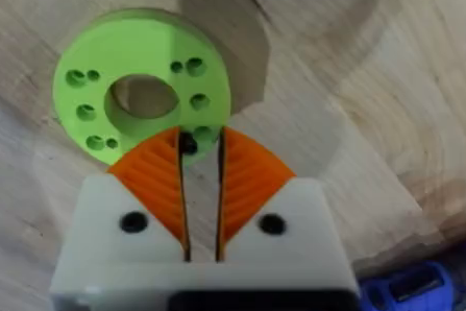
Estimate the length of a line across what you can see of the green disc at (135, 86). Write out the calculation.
Real size ≈ 8.5 cm
Edge pixels: (53, 87), (228, 85)
Size in pixels = √((228 - 53)² + (87 - 85)²) = 175 px
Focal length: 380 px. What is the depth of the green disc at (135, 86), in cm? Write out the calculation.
Depth = focal length · real size / size in pixels = 380 · 8.5 / 175 = 18.5 cm
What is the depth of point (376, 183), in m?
0.25
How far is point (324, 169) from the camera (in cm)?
24.3
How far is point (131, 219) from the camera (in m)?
0.14
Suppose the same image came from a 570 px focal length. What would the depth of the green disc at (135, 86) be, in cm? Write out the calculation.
Depth = focal length · real size / size in pixels = 570 · 8.5 / 175 = 27.7 cm
